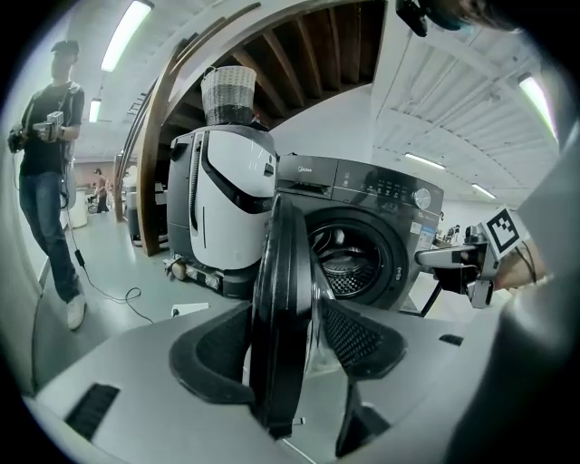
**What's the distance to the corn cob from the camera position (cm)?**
I can't find the corn cob in this picture.

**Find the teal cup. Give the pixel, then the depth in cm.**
I can't find the teal cup in this picture.

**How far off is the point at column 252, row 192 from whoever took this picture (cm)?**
approximately 72.0 centimetres

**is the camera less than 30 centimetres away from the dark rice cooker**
This photo doesn't show any dark rice cooker.

